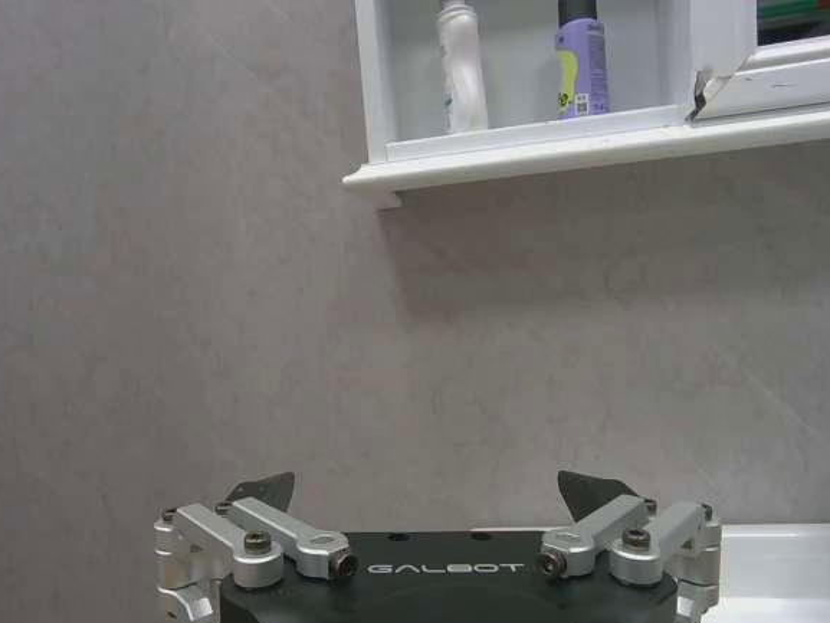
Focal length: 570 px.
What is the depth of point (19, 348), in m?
0.73
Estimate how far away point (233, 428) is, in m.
0.69
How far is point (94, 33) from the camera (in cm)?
66.7
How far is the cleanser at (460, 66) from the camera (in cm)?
54.0
